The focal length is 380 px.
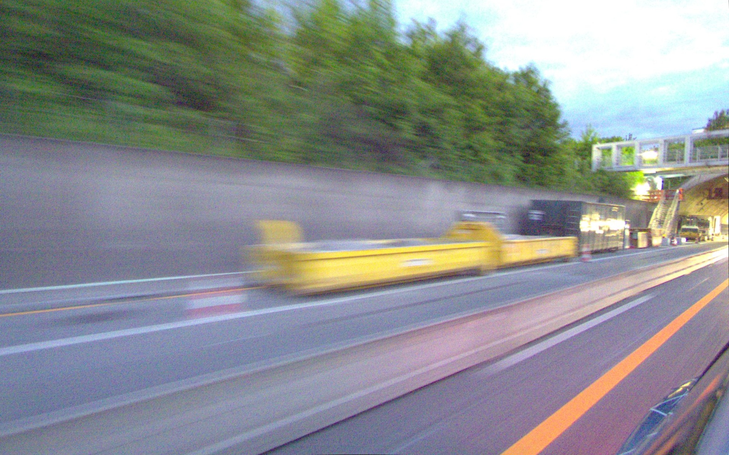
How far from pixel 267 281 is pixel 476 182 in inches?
463

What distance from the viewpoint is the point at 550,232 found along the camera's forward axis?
1609 cm

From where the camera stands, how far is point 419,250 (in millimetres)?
8795

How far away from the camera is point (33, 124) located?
875 centimetres

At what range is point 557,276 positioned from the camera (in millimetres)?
10625

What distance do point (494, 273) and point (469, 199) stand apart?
6.40 m

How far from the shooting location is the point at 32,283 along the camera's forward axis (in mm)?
7133

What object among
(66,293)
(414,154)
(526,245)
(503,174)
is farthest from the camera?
(503,174)

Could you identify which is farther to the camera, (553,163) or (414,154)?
(553,163)

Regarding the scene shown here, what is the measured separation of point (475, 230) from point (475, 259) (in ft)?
8.23

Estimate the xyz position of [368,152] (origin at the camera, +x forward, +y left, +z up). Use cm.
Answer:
(1450, -34, 261)

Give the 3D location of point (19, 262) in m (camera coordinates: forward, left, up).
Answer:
(7.10, 6.41, -0.72)

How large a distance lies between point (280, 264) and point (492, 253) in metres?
7.13

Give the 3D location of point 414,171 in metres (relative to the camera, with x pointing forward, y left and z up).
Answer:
(17.44, -2.55, 2.32)

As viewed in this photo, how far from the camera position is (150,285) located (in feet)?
25.9

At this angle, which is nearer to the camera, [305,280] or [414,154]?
[305,280]

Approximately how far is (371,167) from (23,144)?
961 centimetres

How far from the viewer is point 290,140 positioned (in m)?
11.7

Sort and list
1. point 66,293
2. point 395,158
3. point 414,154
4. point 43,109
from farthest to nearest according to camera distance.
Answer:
1. point 414,154
2. point 395,158
3. point 43,109
4. point 66,293

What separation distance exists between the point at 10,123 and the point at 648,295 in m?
15.2

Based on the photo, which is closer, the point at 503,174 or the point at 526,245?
the point at 526,245

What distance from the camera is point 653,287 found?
888 centimetres

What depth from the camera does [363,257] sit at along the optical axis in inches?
302
